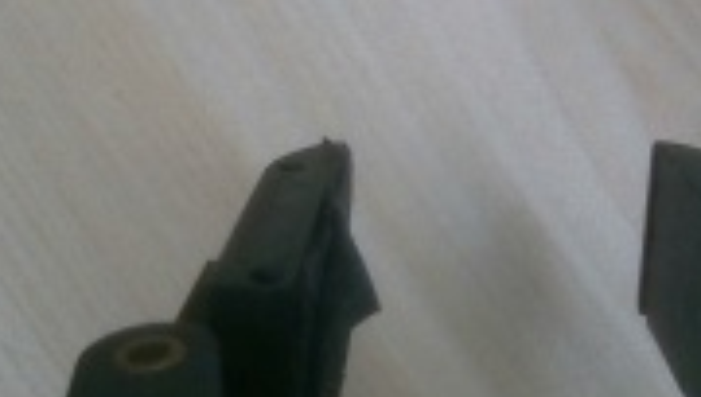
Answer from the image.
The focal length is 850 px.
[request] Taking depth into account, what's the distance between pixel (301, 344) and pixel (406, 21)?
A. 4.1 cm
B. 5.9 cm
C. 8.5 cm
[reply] C. 8.5 cm
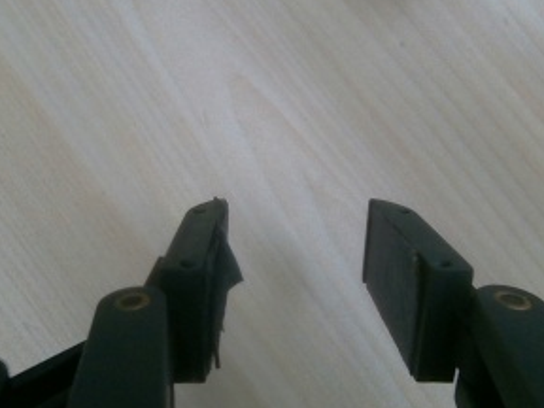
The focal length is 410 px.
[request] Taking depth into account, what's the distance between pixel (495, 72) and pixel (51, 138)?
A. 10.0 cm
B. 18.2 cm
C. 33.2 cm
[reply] B. 18.2 cm
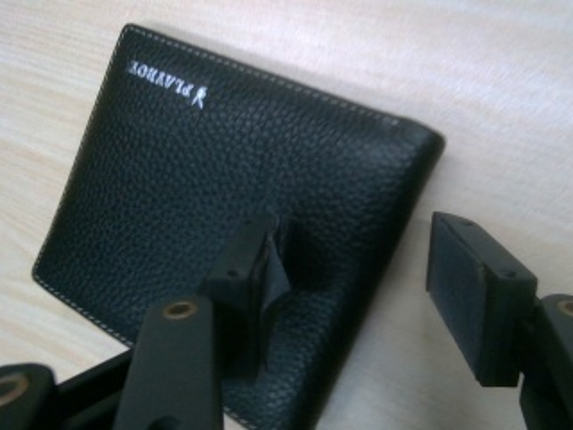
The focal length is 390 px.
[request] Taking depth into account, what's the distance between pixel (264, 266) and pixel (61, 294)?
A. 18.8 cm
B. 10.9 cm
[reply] B. 10.9 cm
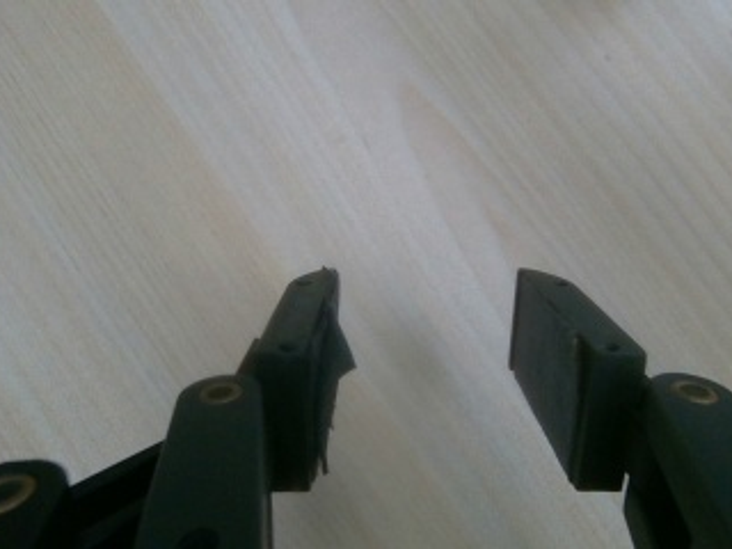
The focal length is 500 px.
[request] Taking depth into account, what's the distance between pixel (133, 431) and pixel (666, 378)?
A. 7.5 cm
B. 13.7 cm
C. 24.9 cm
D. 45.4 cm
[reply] B. 13.7 cm
